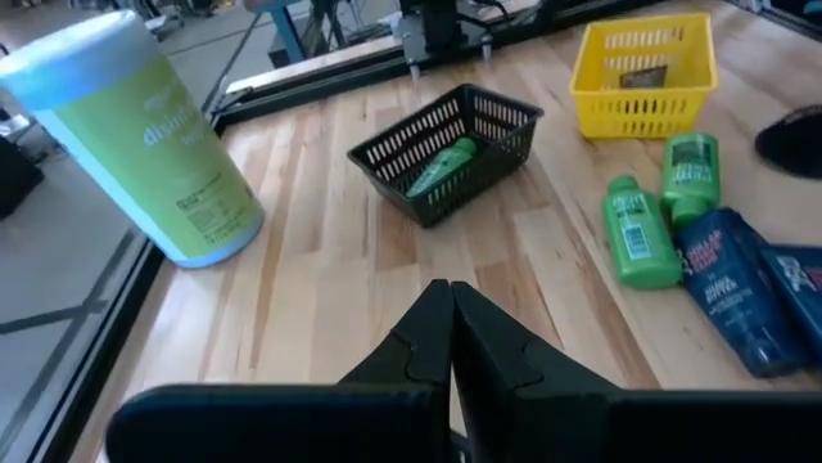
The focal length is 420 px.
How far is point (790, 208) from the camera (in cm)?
29.7
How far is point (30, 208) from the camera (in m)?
2.784
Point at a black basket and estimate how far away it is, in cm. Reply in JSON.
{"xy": [472, 113], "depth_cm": 44.6}
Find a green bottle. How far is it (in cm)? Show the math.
Position in the image: (646, 259)
Edge pixels: (610, 245), (664, 224)
Apparent size = √((664 - 610)² + (245 - 224)²) = 58 px
Physical size ≈ 3.9 cm
Distance = focal length × physical size / apparent size = 420 × 3.9 / 58 = 28.2 cm
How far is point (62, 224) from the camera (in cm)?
251.9
